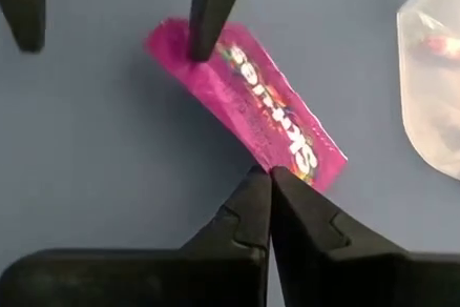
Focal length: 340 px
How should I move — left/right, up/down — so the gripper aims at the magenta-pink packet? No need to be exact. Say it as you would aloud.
Left zero inches / up one inch.
